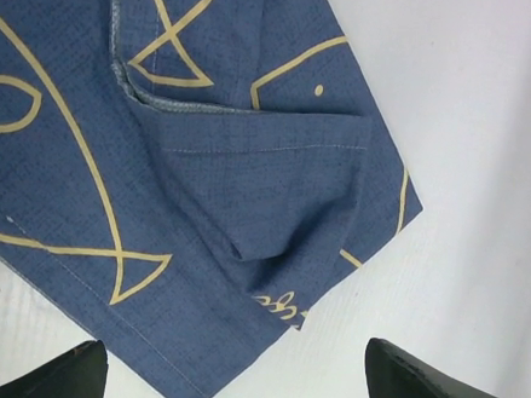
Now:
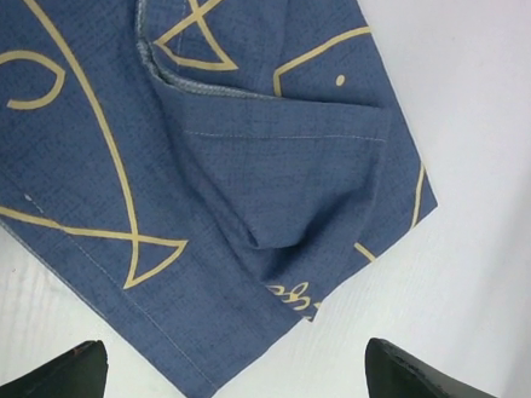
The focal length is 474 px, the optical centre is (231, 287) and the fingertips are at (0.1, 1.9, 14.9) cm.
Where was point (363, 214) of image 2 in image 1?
[347, 222]
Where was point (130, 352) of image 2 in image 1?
[118, 366]
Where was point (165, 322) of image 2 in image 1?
[152, 336]
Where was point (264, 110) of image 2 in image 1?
[241, 125]
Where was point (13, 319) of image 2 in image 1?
[1, 339]
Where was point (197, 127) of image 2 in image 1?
[175, 145]
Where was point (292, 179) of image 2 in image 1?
[273, 191]
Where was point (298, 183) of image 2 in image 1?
[279, 194]
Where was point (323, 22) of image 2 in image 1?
[298, 34]
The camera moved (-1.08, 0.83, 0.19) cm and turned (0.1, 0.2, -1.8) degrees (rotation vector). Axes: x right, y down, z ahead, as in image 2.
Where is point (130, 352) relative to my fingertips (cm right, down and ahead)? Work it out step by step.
In image 1: (118, 366)
Lens distortion: small
Without the rotation = (118, 366) rotated by (-0.1, -0.2, 1.8) degrees = (114, 363)
Shift in x = 114 - 130 = -16 px
Pixels from centre = 114 - 231 = -117 px
Depth = (focal length × move right - pixels from centre × move ahead) / shift = (474 × (-1.08) - (-117) × 0.19) / (-16) = (-511.92 - (-22.23)) / (-16) = -489.69 / (-16) = 30.6 cm
Right of the camera = (x - centre x) × depth / focal length = (130 - 231) × 30.6 / 474 = -6.5 cm
Down from the camera = (y - centre y) × depth / focal length = (352 - 287) × 30.6 / 474 = 4.2 cm
Offset = (right, down, depth) - fingertips = (-6.5, 4.2, 30.6) - (0.1, 1.9, 14.9) = (-6.6, 2.3, 15.7) cm
Would closing now pinch that exact spot? no
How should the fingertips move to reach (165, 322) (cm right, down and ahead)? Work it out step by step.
In image 1: (152, 336)
Lens distortion: small
Without the rotation = (152, 336) rotated by (-0.1, -0.2, 1.8) degrees = (149, 334)
Shift in x = 149 - 165 = -16 px
Pixels from centre = 149 - 231 = -82 px
Depth = (focal length × move right - pixels from centre × move ahead) / shift = (474 × (-1.08) - (-82) × 0.19) / (-16) = (-511.92 - (-15.58)) / (-16) = -496.34 / (-16) = 31.0 cm
Right of the camera = (x - centre x) × depth / focal length = (165 - 231) × 31.0 / 474 = -4.3 cm
Down from the camera = (y - centre y) × depth / focal length = (322 - 287) × 31.0 / 474 = 2.3 cm
Offset = (right, down, depth) - fingertips = (-4.3, 2.3, 31.0) - (0.1, 1.9, 14.9) = (-4.4, 0.4, 16.1) cm
Would closing now pinch that exact spot? no
